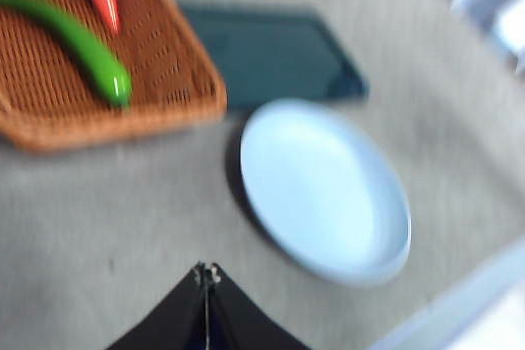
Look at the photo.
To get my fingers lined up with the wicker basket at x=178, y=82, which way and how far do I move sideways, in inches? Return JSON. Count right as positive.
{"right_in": -1.0}
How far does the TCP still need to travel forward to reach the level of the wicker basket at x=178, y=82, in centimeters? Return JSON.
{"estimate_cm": 30.4}
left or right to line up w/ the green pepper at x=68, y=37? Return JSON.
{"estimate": "left"}
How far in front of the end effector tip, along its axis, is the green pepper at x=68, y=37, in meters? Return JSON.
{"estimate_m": 0.291}
